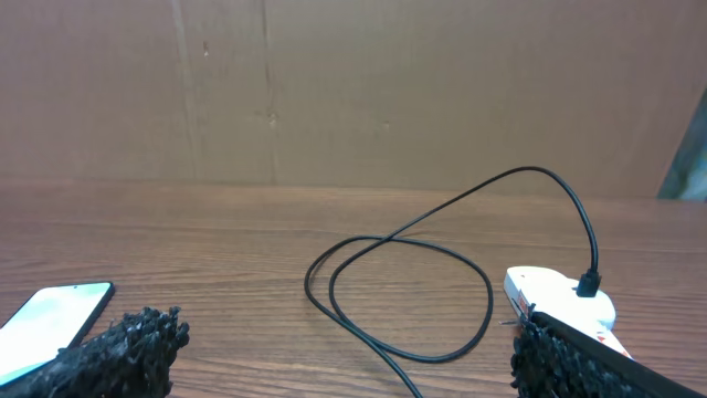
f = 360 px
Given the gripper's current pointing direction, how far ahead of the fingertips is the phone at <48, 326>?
6.8 inches
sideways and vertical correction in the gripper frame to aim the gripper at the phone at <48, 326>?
Left by 10.9 inches and down by 6.7 inches
